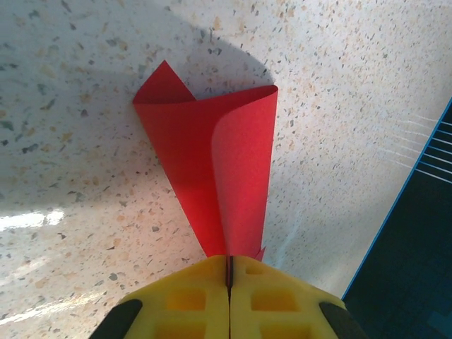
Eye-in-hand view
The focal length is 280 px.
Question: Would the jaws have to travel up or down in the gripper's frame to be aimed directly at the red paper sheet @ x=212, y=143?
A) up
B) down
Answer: A)

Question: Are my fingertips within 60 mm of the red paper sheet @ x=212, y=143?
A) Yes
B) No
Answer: A)

